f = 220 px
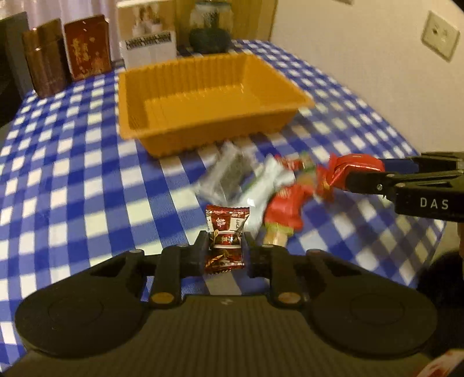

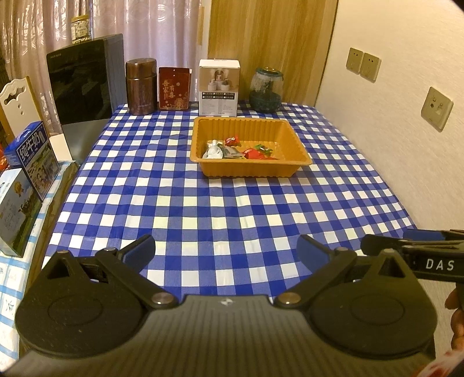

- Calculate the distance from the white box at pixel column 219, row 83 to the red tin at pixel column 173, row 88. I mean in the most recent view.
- approx. 16.0 cm
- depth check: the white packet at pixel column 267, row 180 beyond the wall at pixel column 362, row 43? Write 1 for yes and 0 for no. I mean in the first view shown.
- 0
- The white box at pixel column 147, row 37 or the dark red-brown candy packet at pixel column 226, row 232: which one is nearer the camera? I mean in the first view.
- the dark red-brown candy packet
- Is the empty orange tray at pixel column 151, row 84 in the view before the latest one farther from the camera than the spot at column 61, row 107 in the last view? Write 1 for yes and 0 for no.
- 0
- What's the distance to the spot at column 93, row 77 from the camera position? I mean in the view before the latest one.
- approx. 43.2 cm
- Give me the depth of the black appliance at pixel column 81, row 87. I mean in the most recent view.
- approx. 73.4 cm
